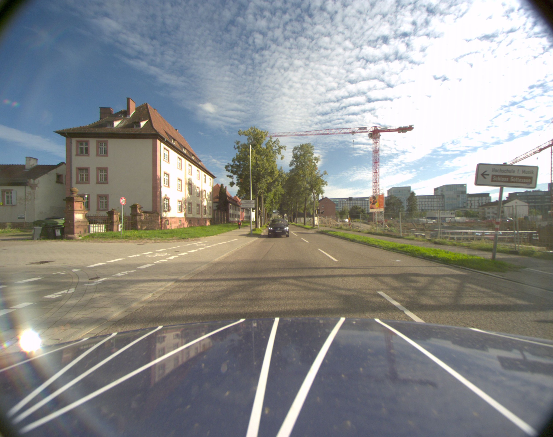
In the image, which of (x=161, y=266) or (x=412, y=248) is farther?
(x=412, y=248)

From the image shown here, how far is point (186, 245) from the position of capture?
11.8m

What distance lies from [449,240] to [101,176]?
35437mm

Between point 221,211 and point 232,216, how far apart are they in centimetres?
883

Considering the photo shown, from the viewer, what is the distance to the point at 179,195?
1155 inches

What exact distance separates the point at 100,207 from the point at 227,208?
3751 centimetres

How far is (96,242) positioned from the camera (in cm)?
1306

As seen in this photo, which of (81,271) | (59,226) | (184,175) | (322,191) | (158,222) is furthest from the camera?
(322,191)

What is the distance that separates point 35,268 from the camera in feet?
21.6

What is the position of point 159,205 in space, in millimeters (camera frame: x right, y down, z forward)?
(-14650, -1892, 24178)

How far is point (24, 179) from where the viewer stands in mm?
23611

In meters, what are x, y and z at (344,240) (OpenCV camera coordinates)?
(5.50, 1.66, 15.99)

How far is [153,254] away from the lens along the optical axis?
8926 millimetres

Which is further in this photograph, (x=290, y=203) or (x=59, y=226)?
(x=290, y=203)

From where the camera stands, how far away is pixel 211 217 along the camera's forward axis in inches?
1760

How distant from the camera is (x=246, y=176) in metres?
23.1

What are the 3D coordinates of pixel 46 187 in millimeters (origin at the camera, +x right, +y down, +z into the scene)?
(-29043, -4179, 24399)

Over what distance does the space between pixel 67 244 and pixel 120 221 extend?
641 cm

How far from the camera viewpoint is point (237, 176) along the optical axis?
23612 millimetres

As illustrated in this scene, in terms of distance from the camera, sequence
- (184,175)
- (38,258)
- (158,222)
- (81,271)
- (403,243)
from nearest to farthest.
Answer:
(81,271) < (38,258) < (403,243) < (158,222) < (184,175)

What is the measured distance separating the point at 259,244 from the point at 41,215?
3023cm

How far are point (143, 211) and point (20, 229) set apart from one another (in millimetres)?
16495

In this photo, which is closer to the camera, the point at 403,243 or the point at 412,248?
the point at 412,248
